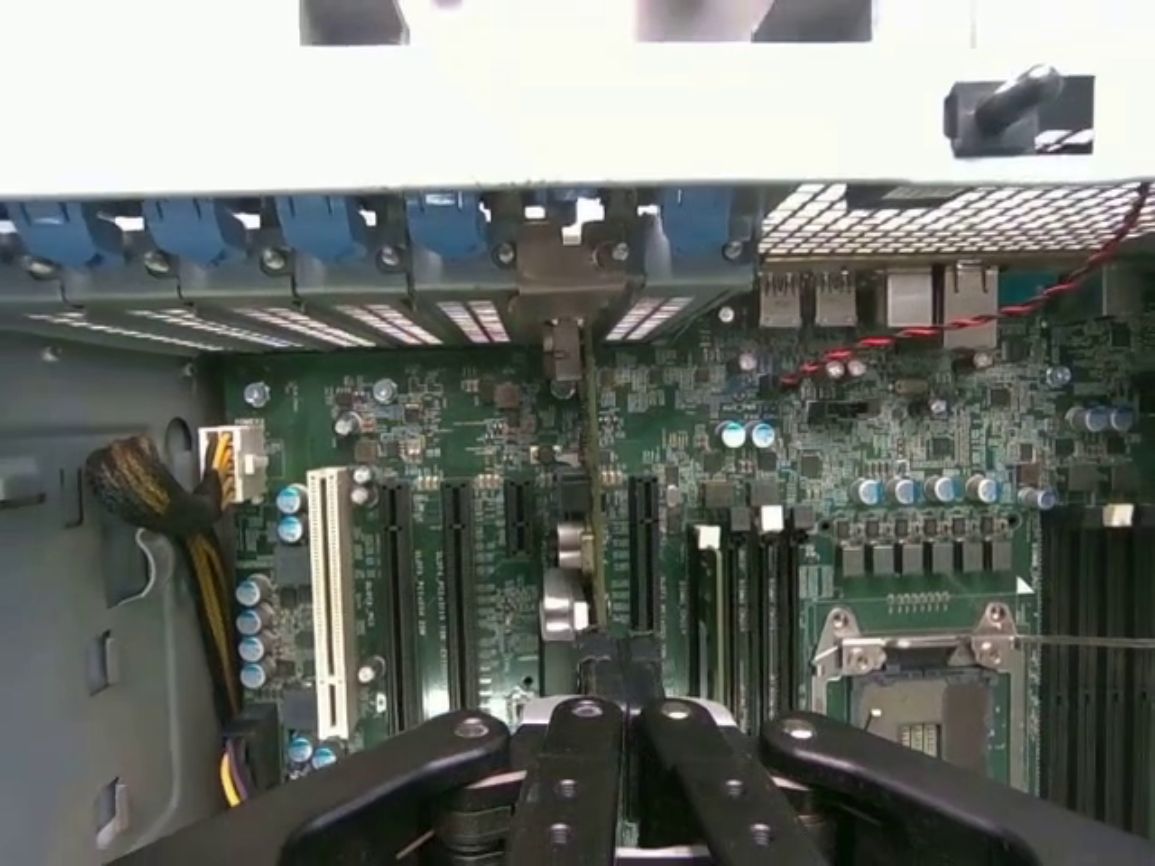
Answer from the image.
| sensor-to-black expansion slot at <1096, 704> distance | 247 millimetres |
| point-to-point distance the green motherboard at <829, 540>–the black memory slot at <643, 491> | 67 millimetres |
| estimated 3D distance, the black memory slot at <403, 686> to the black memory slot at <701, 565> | 105 millimetres |
